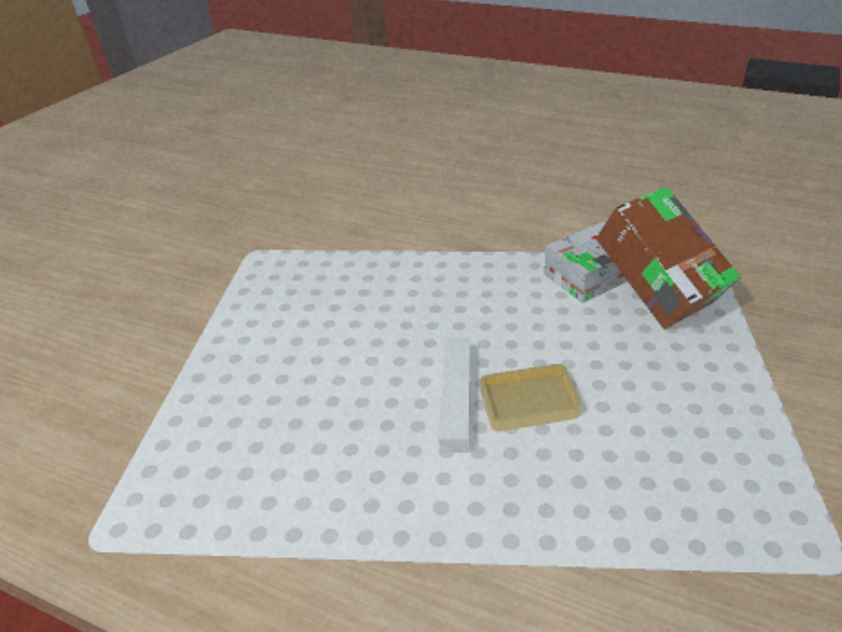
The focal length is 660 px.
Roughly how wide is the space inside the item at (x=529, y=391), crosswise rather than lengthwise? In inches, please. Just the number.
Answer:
1.6
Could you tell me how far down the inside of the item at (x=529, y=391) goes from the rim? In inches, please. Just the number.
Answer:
0.3
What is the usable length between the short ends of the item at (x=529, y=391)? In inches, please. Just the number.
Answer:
2.4
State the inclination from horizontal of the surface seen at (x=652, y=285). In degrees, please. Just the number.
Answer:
90
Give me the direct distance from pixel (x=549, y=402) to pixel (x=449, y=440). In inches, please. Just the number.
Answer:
3.3
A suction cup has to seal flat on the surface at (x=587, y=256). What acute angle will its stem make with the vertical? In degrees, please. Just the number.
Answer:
0
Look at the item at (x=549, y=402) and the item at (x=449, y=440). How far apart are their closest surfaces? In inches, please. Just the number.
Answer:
0.3
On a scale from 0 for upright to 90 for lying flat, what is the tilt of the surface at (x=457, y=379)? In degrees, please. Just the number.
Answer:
90
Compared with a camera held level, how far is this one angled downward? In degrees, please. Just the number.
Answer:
39
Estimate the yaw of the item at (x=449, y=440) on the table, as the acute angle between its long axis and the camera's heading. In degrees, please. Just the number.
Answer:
8
